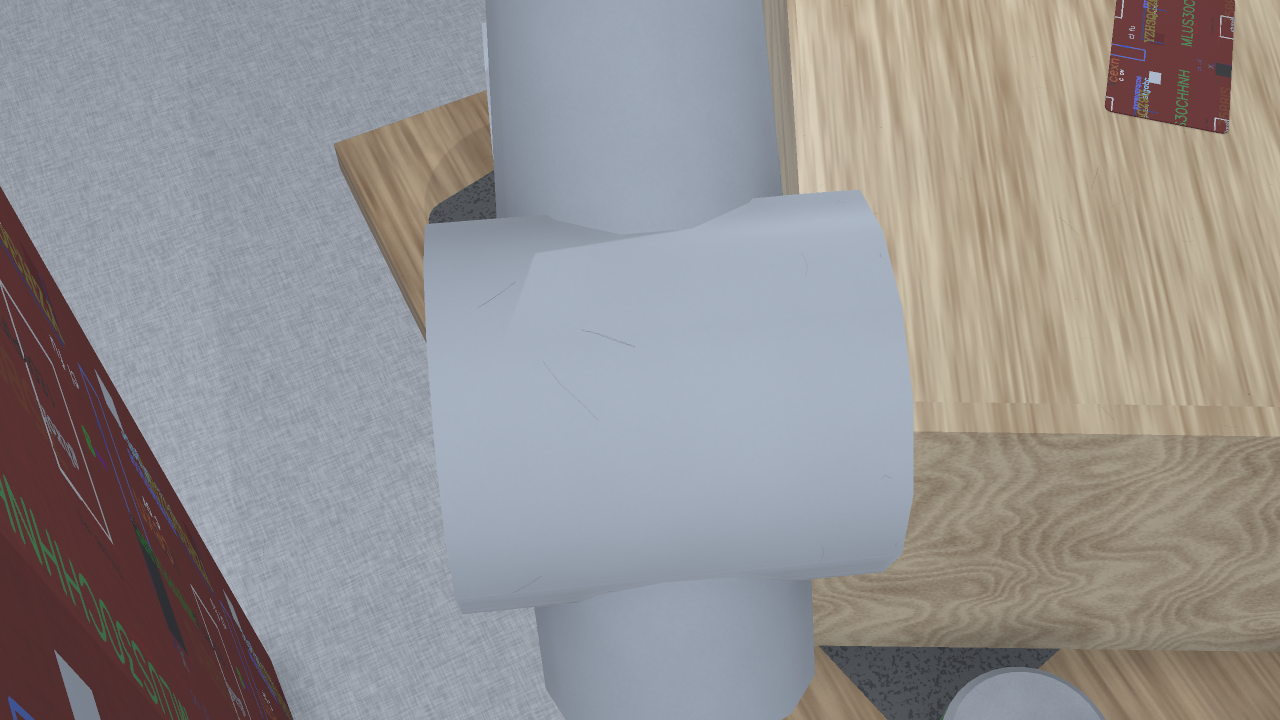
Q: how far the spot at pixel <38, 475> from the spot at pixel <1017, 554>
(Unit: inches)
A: 16.3
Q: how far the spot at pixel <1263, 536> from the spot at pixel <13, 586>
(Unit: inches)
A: 19.7
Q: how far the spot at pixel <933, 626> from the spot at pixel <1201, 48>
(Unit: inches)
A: 11.9
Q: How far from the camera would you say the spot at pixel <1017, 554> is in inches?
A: 25.6
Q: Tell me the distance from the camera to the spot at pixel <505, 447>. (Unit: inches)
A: 10.4
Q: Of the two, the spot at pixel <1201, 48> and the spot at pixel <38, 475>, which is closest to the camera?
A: spot at pixel <38, 475>
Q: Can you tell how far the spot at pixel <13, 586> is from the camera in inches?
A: 17.3
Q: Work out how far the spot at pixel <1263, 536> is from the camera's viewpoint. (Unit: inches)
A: 24.9
